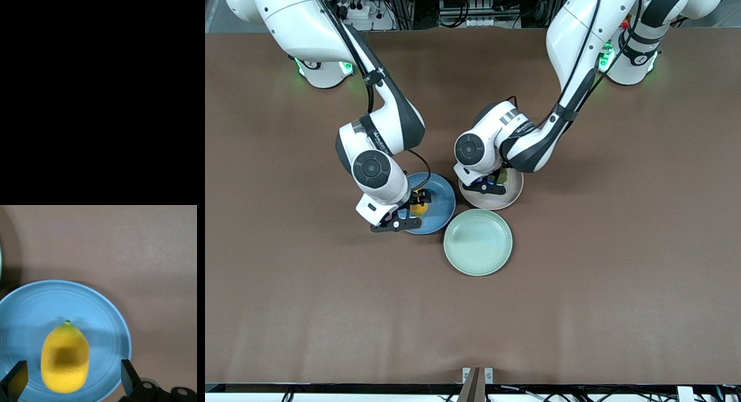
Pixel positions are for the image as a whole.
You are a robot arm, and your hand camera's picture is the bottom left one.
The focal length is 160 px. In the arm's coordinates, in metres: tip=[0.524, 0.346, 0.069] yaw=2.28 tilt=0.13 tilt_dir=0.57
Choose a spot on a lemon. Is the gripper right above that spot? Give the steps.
Lemon: pixel (64, 359)
Spot straight below the gripper: (75, 355)
Error right in the image ≈ -0.012 m
Error up in the image ≈ -0.003 m
Image right, in the arm's axes = (cos(yaw), sin(yaw)) = (cos(2.28), sin(2.28)) = (-0.651, 0.759)
Image up, in the arm's axes = (-sin(yaw), cos(yaw)) = (-0.759, -0.651)
Move = error right × image right + error up × image up = -0.012 × (-0.651, 0.759) + (-0.003) × (-0.759, -0.651) = (0.010, -0.007) m
Target = tip + move = (0.524, 0.346) + (0.010, -0.007) = (0.534, 0.339) m
Distance to move = √(0.010² + (-0.007)²) = 0.012 m
Lined up (within 0.02 m)? 0.012 < 0.02, so yes
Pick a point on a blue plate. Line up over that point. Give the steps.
Blue plate: pixel (14, 328)
Spot straight below the gripper: (75, 355)
Error right in the image ≈ -0.087 m
Error up in the image ≈ 0.014 m
Image right, in the arm's axes = (cos(yaw), sin(yaw)) = (cos(2.28), sin(2.28)) = (-0.651, 0.759)
Image up, in the arm's axes = (-sin(yaw), cos(yaw)) = (-0.759, -0.651)
Move = error right × image right + error up × image up = -0.087 × (-0.651, 0.759) + 0.014 × (-0.759, -0.651) = (0.046, -0.075) m
Target = tip + move = (0.524, 0.346) + (0.046, -0.075) = (0.570, 0.271) m
Distance to move = √(0.046² + (-0.075)²) = 0.088 m
Lined up before the move (within 0.02 m)? 0.088 ≥ 0.02, so no
